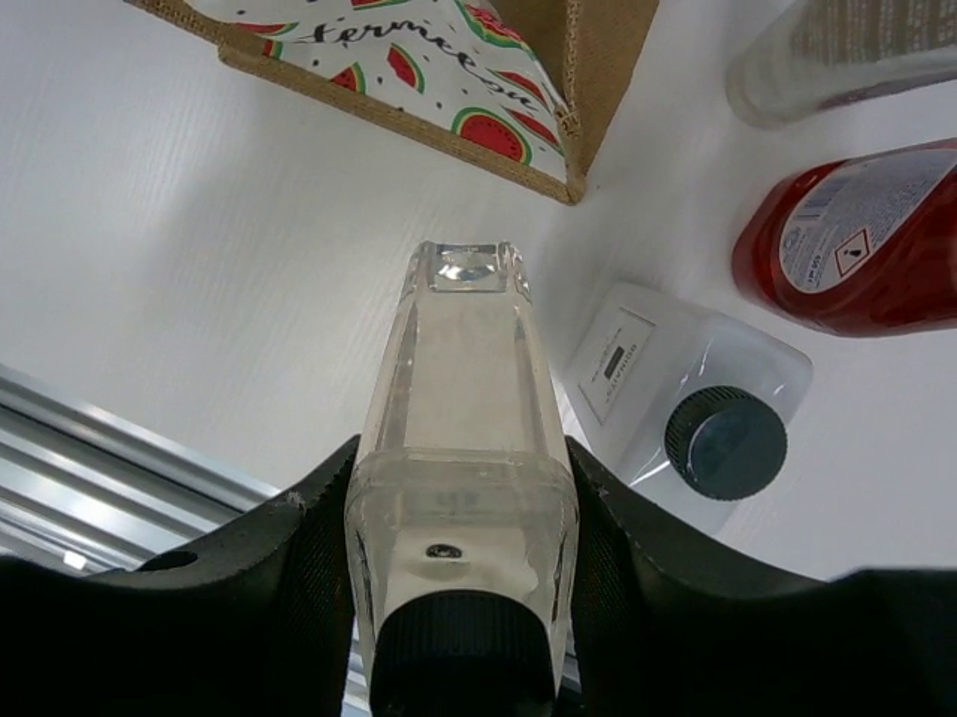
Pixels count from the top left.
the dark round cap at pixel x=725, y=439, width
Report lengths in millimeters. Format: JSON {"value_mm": 36}
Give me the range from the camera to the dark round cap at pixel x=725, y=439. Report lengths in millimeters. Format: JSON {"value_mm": 181}
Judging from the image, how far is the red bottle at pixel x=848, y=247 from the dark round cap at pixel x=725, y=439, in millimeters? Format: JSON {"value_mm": 125}
